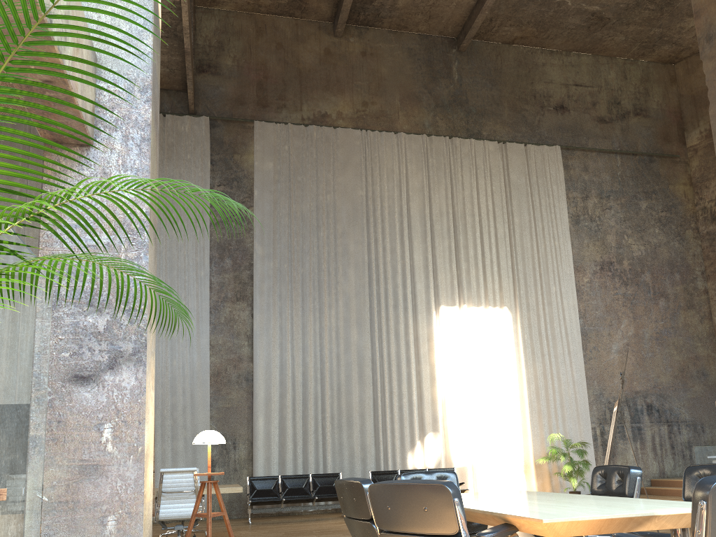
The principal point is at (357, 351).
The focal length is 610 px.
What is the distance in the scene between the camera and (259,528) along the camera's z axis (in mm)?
10096

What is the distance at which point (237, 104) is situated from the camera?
46.0ft

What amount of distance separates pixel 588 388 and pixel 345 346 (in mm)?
6006

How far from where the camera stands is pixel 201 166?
13371mm

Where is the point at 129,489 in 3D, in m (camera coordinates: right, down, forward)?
(-1.51, 0.91, 4.06)

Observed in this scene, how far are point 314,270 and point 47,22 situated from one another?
33.9ft

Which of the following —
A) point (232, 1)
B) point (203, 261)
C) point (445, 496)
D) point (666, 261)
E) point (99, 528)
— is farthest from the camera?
point (666, 261)

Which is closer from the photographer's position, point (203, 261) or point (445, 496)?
point (445, 496)

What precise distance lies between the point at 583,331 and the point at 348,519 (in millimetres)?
12069

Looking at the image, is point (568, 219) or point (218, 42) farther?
point (568, 219)

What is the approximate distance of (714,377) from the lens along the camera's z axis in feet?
50.9

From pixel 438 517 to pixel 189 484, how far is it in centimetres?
498

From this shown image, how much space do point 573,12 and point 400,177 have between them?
598 centimetres

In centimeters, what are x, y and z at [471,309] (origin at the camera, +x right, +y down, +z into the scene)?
(262, -97, 1419)

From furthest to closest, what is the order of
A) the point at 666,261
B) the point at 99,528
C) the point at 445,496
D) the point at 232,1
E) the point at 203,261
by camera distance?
the point at 666,261, the point at 232,1, the point at 203,261, the point at 99,528, the point at 445,496

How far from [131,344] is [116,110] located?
176cm

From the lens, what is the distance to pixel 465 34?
49.7ft

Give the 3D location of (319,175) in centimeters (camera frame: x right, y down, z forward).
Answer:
(-88, -400, 1393)

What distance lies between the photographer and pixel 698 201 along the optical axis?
16326 millimetres

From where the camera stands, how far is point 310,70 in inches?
574

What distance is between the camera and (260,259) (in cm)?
1328

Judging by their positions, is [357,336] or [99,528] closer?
[99,528]

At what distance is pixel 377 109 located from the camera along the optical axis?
1478 centimetres
